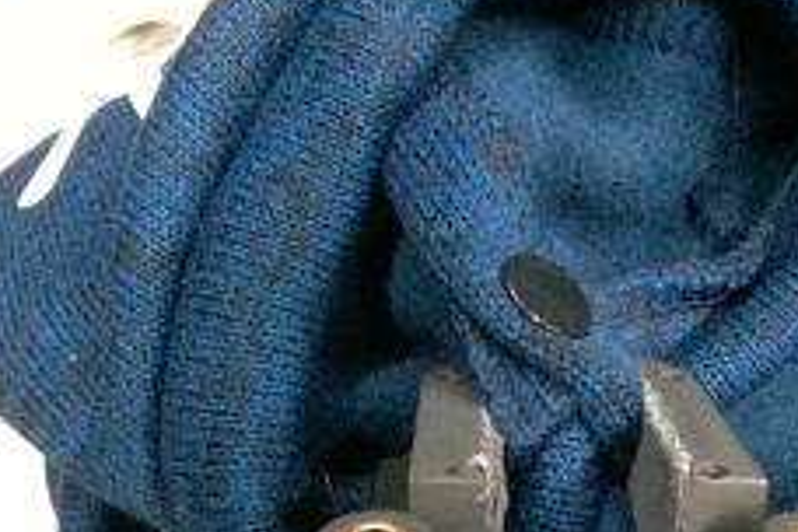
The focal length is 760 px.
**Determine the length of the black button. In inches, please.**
0.5

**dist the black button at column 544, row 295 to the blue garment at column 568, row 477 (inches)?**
0.9

